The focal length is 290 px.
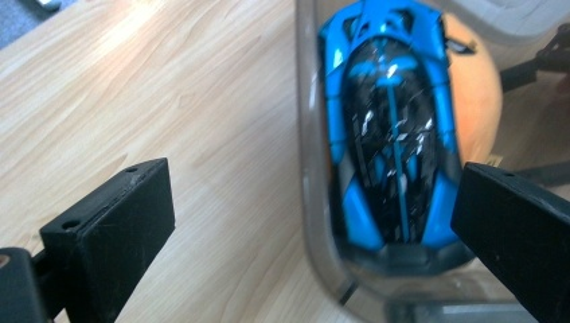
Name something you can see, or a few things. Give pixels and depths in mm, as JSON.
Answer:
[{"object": "blue car", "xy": [390, 127], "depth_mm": 167}]

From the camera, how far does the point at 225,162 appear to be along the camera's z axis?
10.05 inches

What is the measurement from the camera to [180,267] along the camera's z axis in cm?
22.6

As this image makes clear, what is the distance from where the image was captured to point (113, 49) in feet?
0.987

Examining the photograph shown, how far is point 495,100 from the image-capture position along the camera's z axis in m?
0.194

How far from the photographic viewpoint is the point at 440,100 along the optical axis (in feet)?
0.551

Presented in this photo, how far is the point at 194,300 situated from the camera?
218 millimetres

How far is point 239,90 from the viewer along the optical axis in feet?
0.919

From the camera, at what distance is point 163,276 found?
0.224 m

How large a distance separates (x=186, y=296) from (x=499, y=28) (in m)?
0.389

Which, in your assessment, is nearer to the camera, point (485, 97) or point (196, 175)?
point (485, 97)

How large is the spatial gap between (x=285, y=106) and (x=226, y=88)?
0.061 m

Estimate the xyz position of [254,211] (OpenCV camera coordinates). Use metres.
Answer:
(-0.024, 0.042, 0.240)

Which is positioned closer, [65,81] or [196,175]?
[196,175]

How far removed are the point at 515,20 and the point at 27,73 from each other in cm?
50.4

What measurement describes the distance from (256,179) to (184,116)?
0.303 ft

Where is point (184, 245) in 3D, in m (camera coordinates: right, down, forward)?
(-0.079, 0.068, 0.232)

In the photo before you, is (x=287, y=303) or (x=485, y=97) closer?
(x=485, y=97)
